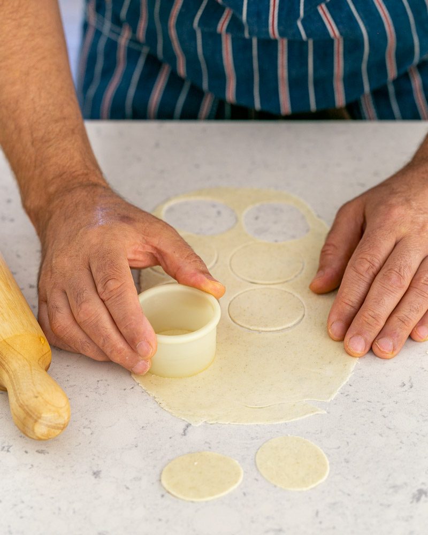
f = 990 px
Could you tell me how far apart the white plastic cookie cutter near column 181, row 328 and the dough scrap near column 258, row 354 really are? In cm, please. Answer in a sentence.
=> It comes to 8.6 centimeters.
Quick sanity check: the white plastic cookie cutter near column 181, row 328 more than 70 centimeters out from the camera?
=> yes
Depth to the dough scrap near column 258, row 354, please. In cm, please. Answer in a sentence.
=> The dough scrap near column 258, row 354 sits about 96.1 centimeters away.
